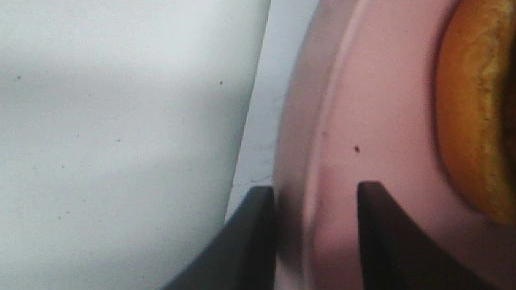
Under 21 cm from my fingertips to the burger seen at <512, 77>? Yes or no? Yes.
